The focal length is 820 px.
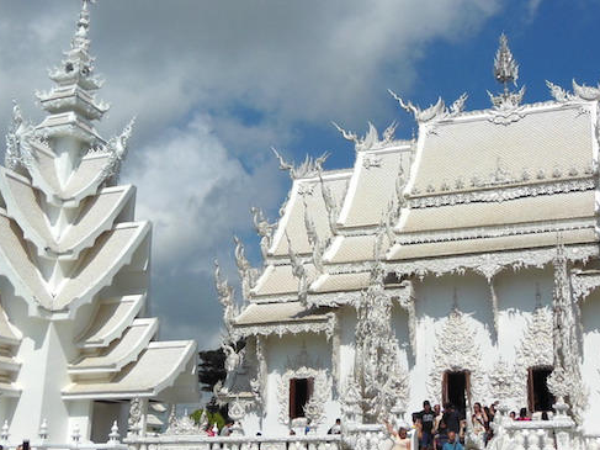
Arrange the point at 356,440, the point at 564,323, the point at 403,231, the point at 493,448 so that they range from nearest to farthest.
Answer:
1. the point at 493,448
2. the point at 356,440
3. the point at 564,323
4. the point at 403,231

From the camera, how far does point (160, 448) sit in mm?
15636

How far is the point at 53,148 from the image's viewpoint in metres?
23.8

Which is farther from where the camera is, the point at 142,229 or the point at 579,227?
the point at 142,229

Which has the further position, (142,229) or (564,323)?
(142,229)

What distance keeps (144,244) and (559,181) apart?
35.6ft

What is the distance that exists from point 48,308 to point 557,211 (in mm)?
12196

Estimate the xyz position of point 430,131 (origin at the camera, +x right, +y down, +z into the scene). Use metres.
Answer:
(3.69, -2.64, 23.00)

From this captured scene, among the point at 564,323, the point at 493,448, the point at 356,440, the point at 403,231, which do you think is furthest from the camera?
the point at 403,231

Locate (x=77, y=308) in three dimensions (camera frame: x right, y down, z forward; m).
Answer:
(-5.40, 2.04, 20.38)

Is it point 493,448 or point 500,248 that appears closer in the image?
point 493,448

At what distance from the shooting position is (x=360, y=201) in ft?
76.7

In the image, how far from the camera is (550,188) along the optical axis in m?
19.4

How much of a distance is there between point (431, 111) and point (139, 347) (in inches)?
405

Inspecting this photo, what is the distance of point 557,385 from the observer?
1618cm

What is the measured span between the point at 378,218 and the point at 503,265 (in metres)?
5.06

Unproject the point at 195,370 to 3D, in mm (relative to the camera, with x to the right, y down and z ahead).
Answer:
(-2653, 3714, 21139)

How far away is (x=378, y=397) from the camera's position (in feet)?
53.5

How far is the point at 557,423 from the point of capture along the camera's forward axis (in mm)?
11988

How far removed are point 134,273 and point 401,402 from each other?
8.23 m

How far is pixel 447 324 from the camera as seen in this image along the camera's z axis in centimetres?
1911

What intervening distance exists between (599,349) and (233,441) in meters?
8.36

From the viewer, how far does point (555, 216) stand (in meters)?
18.5
